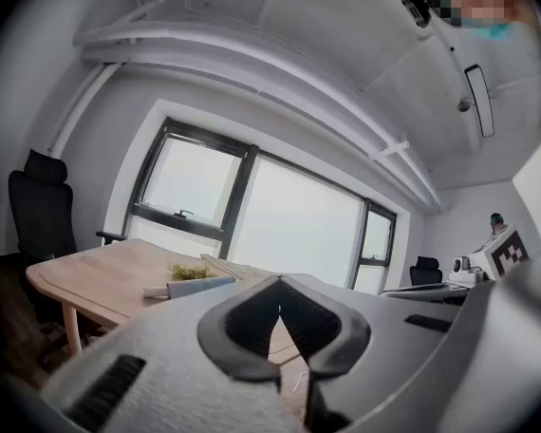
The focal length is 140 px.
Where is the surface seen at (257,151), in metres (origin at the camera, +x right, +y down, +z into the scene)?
(-0.130, -0.638, 1.323)

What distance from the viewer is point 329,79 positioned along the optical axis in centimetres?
66.5

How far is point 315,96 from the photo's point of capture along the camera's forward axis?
0.830 meters

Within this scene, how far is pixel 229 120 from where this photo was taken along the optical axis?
0.981 meters

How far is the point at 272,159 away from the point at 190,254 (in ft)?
4.012

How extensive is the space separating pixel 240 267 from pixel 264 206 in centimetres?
68.2

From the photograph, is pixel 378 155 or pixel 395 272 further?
pixel 395 272

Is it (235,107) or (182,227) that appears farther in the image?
(182,227)

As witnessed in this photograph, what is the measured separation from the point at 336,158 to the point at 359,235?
115.6 cm

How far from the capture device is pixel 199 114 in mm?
958

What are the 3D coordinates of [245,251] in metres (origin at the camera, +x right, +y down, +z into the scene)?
(-0.244, 0.338, 1.372)

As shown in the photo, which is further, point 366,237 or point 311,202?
point 366,237

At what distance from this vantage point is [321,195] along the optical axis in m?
1.654

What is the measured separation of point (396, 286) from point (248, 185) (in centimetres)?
273.0

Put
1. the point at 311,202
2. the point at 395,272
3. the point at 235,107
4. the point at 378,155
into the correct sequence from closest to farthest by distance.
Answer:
the point at 235,107, the point at 378,155, the point at 311,202, the point at 395,272

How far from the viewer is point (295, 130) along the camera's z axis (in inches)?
45.46

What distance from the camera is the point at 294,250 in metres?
1.536

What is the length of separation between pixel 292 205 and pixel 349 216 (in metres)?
0.896

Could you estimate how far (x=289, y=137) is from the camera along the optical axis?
1.132 m

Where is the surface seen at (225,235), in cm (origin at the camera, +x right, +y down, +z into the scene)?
(-39.1, 17.1, 122.0)

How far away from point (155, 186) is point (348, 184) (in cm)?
209.3

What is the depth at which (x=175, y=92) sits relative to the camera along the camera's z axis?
81.8 centimetres

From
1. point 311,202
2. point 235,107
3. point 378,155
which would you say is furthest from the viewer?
point 311,202
